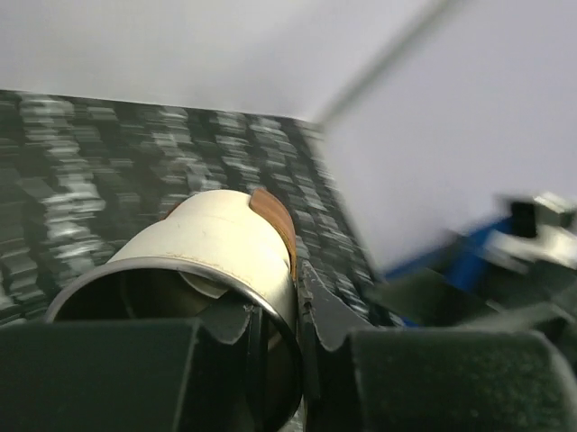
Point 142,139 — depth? approximately 62.5 centimeters
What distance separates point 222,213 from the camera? approximately 13.9 centimeters
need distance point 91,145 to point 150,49 approximately 18.1 centimeters
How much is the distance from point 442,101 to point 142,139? approximately 63.0 centimeters
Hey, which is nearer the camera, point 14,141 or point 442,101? point 14,141
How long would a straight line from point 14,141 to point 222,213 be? approximately 51.9 centimeters
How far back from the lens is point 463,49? approximately 72.9 centimeters
